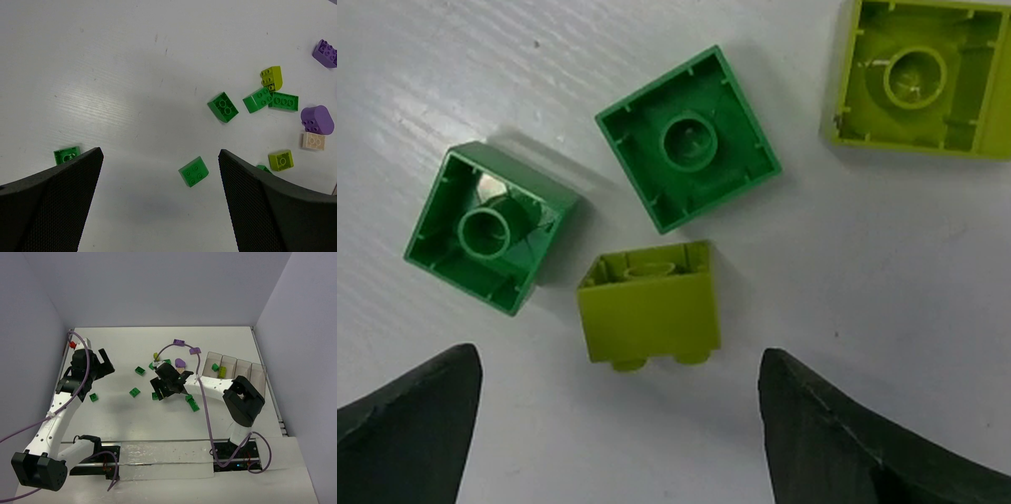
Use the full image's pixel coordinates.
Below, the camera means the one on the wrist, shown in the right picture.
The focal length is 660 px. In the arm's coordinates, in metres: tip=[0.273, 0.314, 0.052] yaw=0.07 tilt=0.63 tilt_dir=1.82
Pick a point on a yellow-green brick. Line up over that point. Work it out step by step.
Yellow-green brick: pixel (651, 305)
Spot straight below the gripper: (621, 349)
Gap right in the image ≈ 0.007 m
Gap up in the image ≈ 0.012 m
Image right, in the arm's axes = (cos(yaw), sin(yaw)) = (cos(0.07), sin(0.07)) = (0.998, 0.070)
Image up, in the arm's axes = (-sin(yaw), cos(yaw)) = (-0.070, 0.998)
Move = gap right * image right + gap up * image up = 0.007 * (0.998, 0.070) + 0.012 * (-0.070, 0.998) = (0.006, 0.012) m
New position = tip + move = (0.273, 0.314) + (0.006, 0.012) = (0.279, 0.326) m
Distance to move = sqrt(0.006^2 + 0.012^2) = 0.013 m
Already lined up (within 0.02 m)? 0.013 < 0.02, so yes
